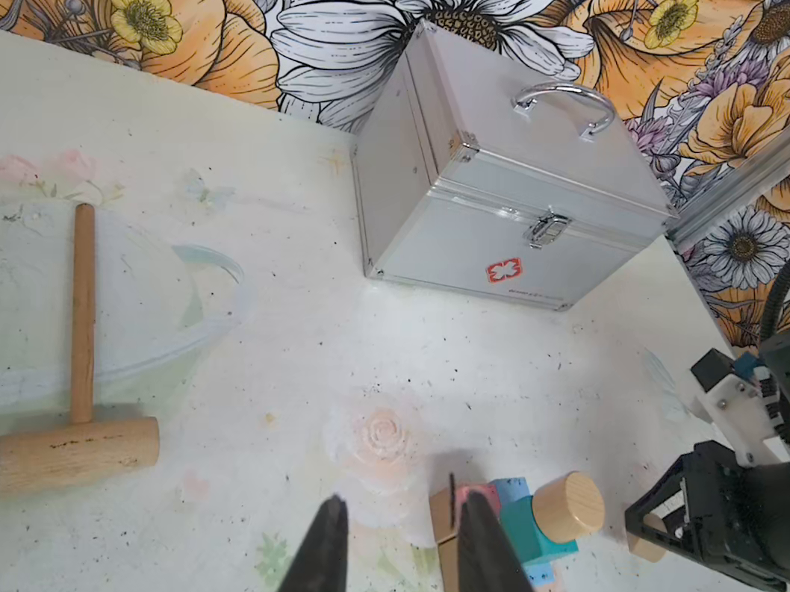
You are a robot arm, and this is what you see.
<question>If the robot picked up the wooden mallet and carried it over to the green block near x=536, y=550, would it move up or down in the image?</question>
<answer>down</answer>
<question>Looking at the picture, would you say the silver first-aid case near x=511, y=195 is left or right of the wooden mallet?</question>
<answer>right</answer>
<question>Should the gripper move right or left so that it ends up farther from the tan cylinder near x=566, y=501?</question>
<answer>left</answer>
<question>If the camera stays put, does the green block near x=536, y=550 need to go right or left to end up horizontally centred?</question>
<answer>left</answer>
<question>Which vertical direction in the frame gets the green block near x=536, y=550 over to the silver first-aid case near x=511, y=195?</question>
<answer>up</answer>
